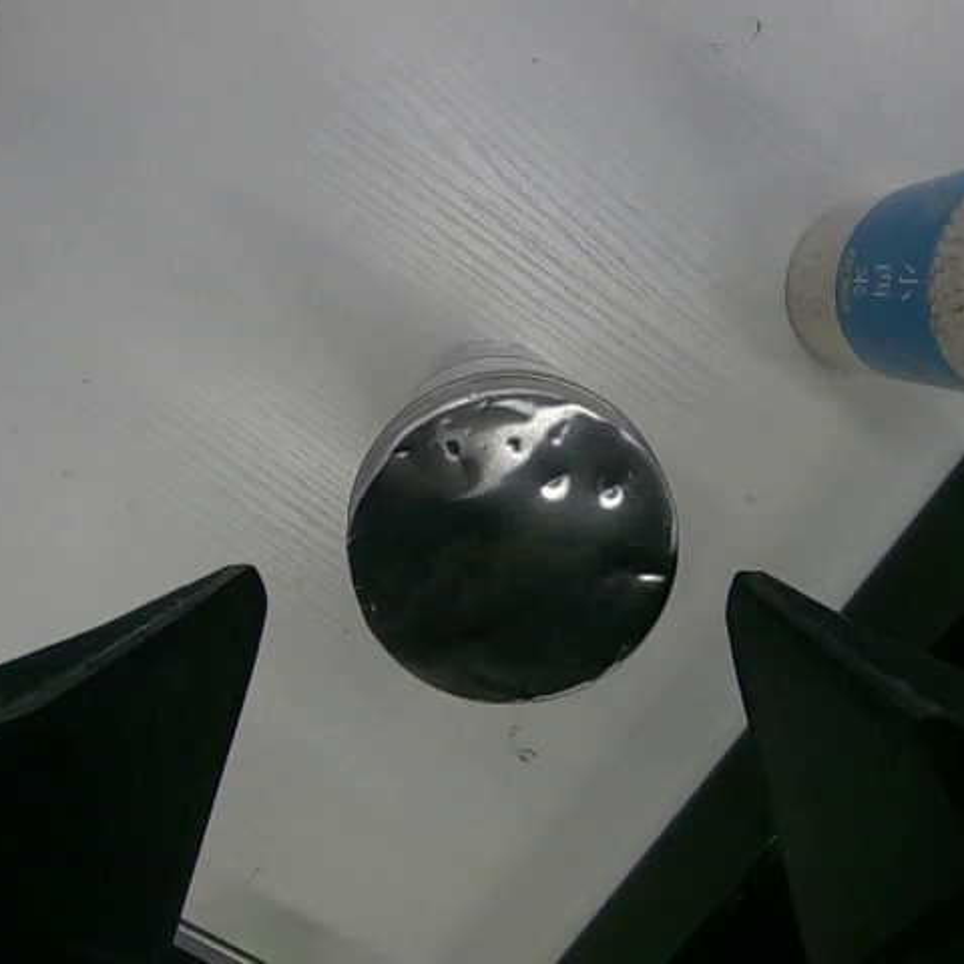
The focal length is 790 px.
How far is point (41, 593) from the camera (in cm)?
27.7
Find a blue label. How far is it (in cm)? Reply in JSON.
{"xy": [886, 262], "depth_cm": 20.6}
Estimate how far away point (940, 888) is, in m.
0.07
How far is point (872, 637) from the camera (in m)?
0.11
